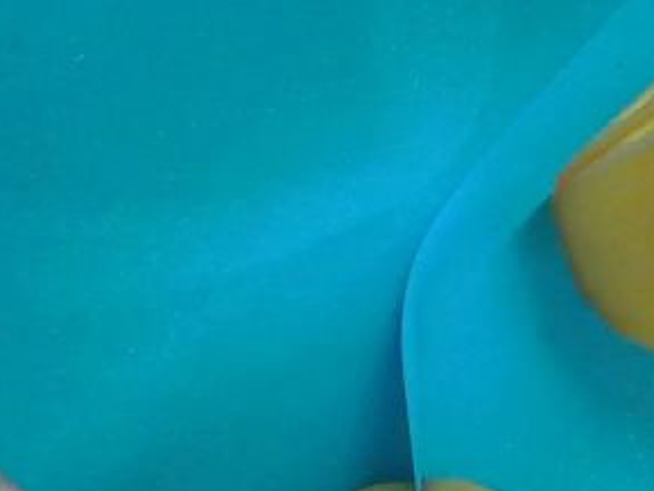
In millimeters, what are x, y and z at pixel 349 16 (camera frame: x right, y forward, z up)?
(2, 92, 24)

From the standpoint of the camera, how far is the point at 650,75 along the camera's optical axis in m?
0.106

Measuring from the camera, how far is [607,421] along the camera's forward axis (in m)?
0.105

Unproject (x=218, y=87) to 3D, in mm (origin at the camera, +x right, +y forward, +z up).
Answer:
(-10, 86, 15)

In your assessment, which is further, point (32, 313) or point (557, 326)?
point (557, 326)

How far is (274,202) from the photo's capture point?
0.291ft

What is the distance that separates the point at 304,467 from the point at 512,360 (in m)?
0.026

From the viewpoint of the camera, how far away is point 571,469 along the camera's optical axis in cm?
10.3

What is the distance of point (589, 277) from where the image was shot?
0.085 metres

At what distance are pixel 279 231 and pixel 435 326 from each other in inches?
0.80

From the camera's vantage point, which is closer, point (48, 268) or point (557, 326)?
point (48, 268)

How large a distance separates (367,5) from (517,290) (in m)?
0.035

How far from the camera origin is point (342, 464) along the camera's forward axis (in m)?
0.092

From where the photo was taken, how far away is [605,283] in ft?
0.274

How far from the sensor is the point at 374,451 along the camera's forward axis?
0.307 feet

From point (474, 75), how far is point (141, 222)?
1.57 inches

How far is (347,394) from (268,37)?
0.037 meters

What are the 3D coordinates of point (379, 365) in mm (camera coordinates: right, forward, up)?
(6, 93, -12)

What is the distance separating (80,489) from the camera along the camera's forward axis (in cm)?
8.3
